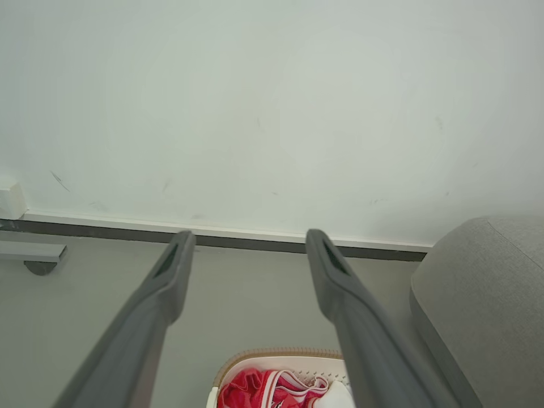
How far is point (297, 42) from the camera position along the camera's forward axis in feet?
1.882

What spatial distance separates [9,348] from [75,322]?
0.390 feet

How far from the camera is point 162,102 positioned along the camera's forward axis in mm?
595

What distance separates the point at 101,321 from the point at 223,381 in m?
0.349

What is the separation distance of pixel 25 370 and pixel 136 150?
1.642 feet

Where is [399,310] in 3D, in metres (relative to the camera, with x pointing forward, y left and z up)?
(0.757, -0.343, -0.287)

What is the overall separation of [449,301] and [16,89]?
1.003 metres

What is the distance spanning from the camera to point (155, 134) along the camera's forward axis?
2.062 ft

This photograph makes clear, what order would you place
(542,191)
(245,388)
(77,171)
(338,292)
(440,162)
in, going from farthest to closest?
(542,191) > (440,162) > (77,171) > (245,388) > (338,292)

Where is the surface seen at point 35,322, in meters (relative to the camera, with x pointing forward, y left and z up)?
(0.514, 0.499, -0.251)

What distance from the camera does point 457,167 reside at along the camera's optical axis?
782 millimetres

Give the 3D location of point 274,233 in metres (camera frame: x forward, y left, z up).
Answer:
(0.822, -0.008, -0.089)

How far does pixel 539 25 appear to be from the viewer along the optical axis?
2.012ft

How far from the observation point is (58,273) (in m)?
0.625

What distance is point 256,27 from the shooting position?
54.9cm

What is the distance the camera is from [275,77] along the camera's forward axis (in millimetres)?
603

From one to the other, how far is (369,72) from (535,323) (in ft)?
1.761

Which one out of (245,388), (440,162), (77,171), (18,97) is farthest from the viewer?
(440,162)

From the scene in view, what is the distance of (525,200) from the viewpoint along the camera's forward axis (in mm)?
877

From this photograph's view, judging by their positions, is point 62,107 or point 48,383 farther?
point 62,107

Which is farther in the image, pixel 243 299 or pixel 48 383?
pixel 243 299

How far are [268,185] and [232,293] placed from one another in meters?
0.297

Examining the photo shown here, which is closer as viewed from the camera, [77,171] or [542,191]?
[77,171]
